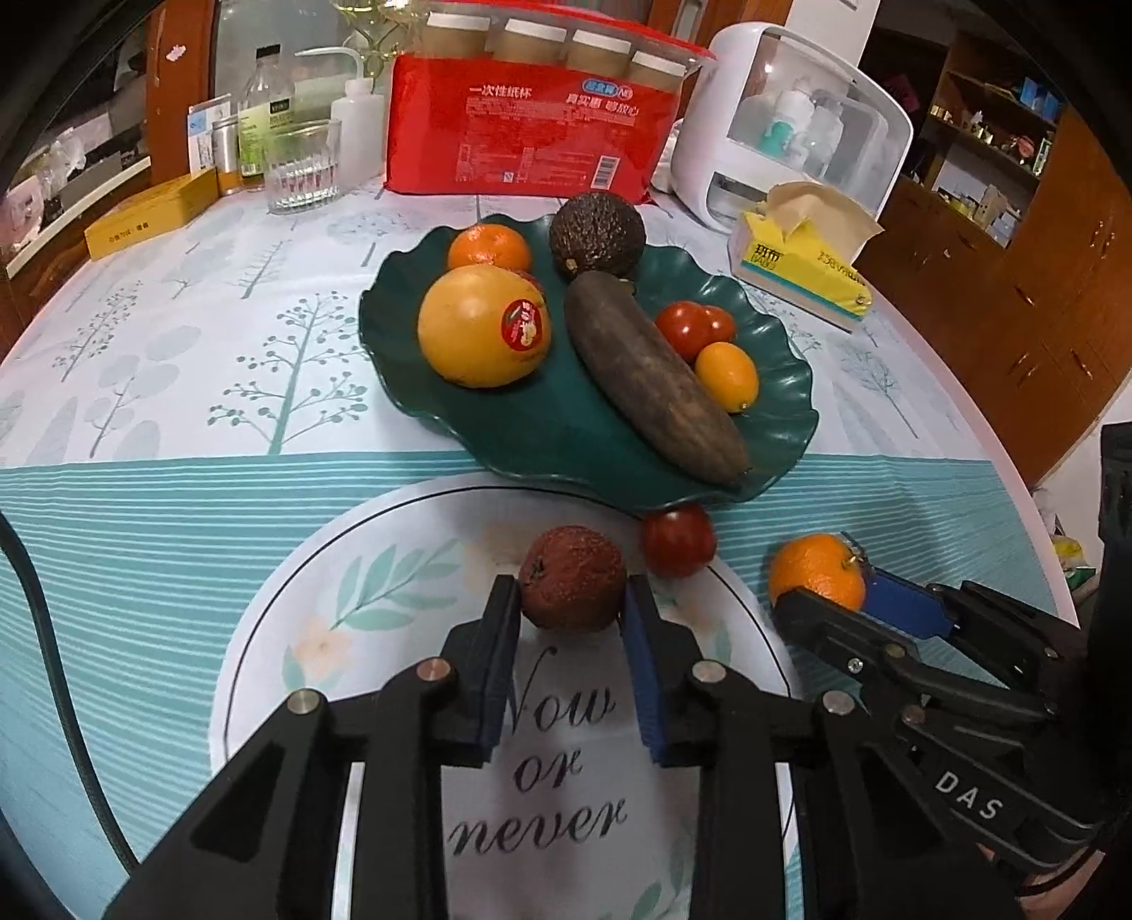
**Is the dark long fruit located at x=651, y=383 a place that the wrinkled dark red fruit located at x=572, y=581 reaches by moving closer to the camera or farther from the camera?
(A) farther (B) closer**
(A) farther

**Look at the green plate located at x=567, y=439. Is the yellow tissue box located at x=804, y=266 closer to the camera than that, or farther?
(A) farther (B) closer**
(A) farther

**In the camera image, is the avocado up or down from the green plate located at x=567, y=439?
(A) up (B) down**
(A) up

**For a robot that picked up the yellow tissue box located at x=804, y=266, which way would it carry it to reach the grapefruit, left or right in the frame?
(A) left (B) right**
(A) left

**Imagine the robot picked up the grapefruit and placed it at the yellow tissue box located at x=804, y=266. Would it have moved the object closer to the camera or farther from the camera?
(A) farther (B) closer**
(A) farther

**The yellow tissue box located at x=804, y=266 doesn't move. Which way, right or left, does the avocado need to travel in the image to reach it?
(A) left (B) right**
(B) right

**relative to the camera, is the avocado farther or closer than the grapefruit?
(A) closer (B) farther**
(B) farther

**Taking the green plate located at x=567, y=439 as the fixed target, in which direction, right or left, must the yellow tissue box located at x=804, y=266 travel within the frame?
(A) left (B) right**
(A) left

